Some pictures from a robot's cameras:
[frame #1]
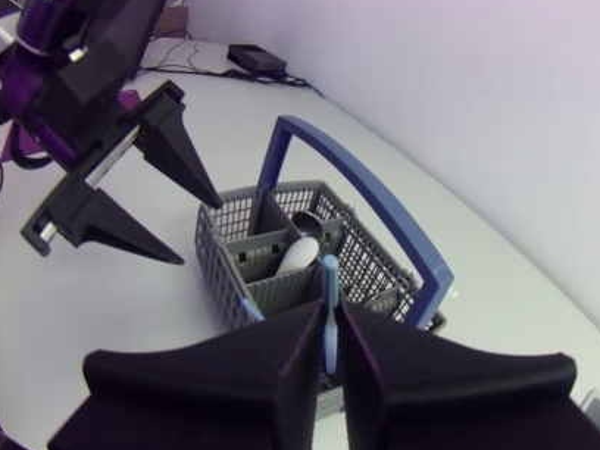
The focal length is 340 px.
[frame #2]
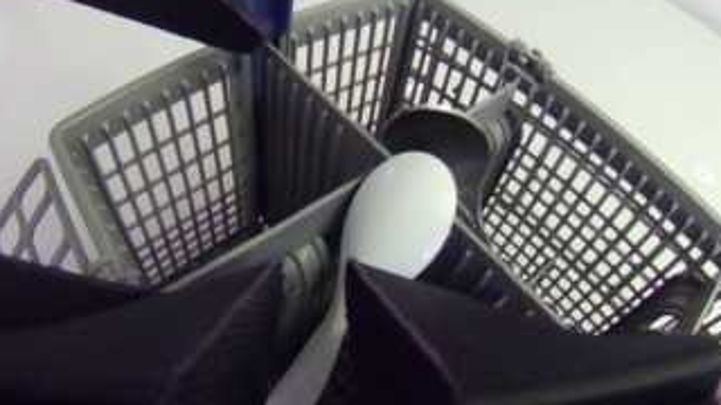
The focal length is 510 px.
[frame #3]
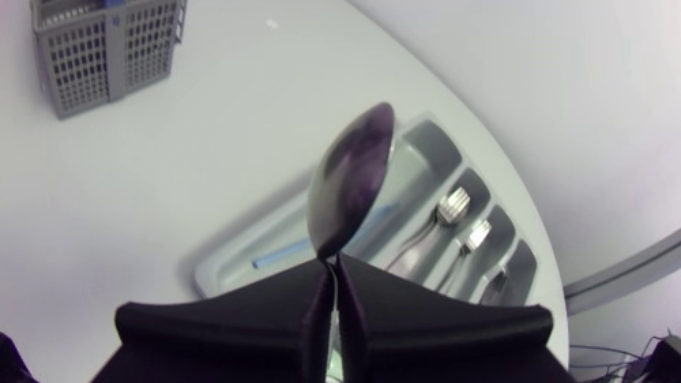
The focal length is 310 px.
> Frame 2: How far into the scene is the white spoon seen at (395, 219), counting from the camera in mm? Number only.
129
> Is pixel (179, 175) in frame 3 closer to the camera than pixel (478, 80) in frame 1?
Yep.
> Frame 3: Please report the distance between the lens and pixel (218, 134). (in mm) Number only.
302
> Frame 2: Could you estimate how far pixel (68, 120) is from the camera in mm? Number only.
127
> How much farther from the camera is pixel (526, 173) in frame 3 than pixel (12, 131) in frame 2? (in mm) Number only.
385
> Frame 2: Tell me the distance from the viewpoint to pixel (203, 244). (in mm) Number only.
216
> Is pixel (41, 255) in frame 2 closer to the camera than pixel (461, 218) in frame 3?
Yep.
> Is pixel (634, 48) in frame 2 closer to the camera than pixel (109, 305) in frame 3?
Nope.
